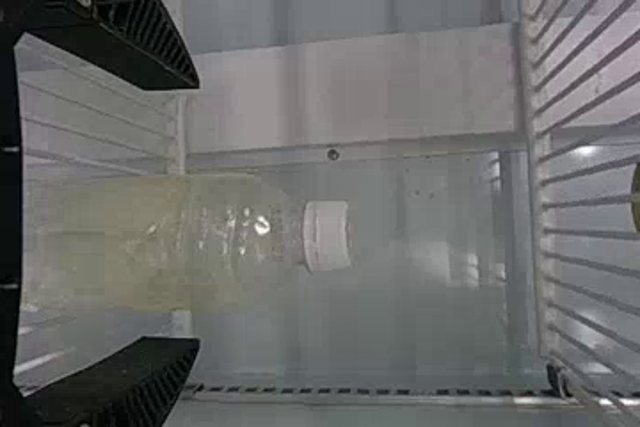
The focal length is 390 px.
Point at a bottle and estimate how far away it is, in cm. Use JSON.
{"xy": [150, 244], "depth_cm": 15.7}
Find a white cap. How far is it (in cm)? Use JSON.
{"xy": [324, 216], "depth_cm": 16.0}
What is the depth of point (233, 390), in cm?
28.7
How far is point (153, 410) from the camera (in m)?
0.137
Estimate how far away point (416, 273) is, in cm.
31.9
